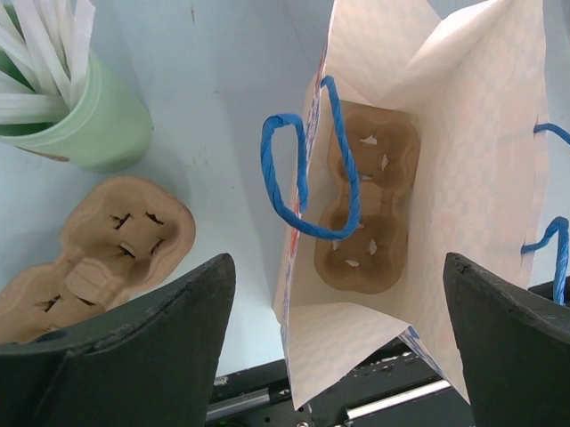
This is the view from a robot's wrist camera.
Suppose the bag at [450, 71] gets bumped leftward in the photo. Does that move it toward the centre?
A) no
B) yes
B
Would tapping the green cup at [98, 140] from the left move it closer to the middle of the image?
A) no
B) yes
B
If the arm jogs its gripper a bit to the left in the camera image, does that move it away from or toward the brown cup carrier at [127, 233]?
A) away from
B) toward
B
Is the gripper's left side, from the camera's view, the side facing the brown cup carrier at [127, 233]?
A) yes
B) no
A
